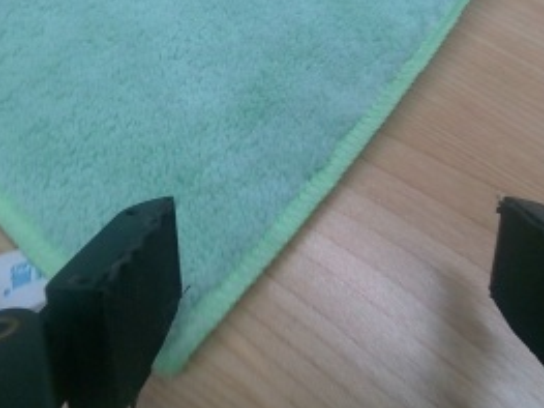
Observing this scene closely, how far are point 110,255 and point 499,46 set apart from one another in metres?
0.143

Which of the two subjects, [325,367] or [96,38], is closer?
[325,367]

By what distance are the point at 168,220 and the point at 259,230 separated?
0.042m

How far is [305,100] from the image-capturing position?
0.479 ft

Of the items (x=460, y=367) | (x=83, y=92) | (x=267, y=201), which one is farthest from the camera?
(x=83, y=92)

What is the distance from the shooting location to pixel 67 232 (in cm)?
13.3

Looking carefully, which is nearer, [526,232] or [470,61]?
[526,232]

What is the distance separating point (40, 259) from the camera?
0.130m

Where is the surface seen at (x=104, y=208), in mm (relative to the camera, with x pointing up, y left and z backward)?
(-1, 49, -135)

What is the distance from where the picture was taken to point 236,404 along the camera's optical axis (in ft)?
0.357

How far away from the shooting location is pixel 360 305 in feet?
0.380

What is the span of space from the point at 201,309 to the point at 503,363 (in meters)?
0.077

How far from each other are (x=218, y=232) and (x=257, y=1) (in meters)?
0.094

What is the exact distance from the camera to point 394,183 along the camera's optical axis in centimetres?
13.0

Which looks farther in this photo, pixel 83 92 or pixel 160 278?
pixel 83 92

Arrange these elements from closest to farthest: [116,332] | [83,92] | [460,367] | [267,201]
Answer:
[116,332] → [460,367] → [267,201] → [83,92]

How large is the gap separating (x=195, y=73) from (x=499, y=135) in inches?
3.99

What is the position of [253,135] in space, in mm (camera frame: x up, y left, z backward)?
(21, 6, -142)

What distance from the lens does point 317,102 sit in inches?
5.71

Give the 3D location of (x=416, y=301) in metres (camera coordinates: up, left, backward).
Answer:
(-0.025, -0.038, -0.115)

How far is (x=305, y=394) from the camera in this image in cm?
10.8

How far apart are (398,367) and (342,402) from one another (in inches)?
0.63

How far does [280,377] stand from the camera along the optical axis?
110 millimetres
